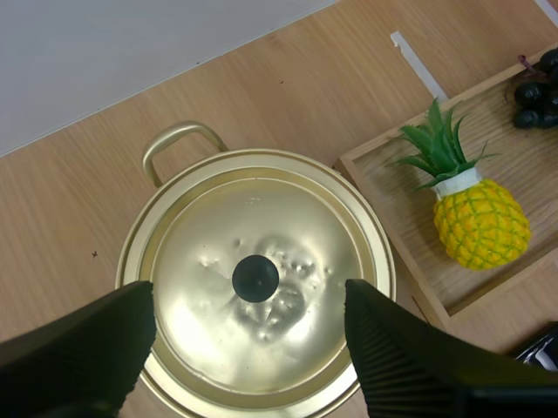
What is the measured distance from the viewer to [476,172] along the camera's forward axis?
0.245 m

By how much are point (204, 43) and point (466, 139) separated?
252 millimetres

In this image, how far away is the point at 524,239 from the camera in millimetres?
235

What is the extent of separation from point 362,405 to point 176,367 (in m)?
0.151

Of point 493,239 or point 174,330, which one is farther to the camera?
point 493,239

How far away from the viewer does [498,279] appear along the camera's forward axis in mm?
277

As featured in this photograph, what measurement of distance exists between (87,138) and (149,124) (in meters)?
0.055

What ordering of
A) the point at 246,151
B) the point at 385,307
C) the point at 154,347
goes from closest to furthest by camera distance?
the point at 385,307 → the point at 154,347 → the point at 246,151

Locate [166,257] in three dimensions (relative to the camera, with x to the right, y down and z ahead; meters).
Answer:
(-0.075, 0.031, 0.214)

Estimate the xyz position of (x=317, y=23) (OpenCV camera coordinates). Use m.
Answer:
(0.032, -0.184, 0.336)

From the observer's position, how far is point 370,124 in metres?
0.316

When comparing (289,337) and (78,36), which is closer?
(289,337)

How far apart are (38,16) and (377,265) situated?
0.259 meters

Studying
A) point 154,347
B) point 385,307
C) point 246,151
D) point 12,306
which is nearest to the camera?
point 385,307

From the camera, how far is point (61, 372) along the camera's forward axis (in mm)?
68

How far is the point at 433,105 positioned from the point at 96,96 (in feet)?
0.897

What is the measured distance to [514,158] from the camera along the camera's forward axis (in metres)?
0.307

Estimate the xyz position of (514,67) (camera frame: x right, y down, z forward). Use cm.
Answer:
(21.2, -13.0, 31.0)

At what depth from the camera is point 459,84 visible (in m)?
0.331

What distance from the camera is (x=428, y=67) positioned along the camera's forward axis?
0.333 m

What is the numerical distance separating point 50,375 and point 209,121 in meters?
0.268

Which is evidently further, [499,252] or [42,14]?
[499,252]

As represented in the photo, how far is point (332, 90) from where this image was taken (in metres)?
0.322
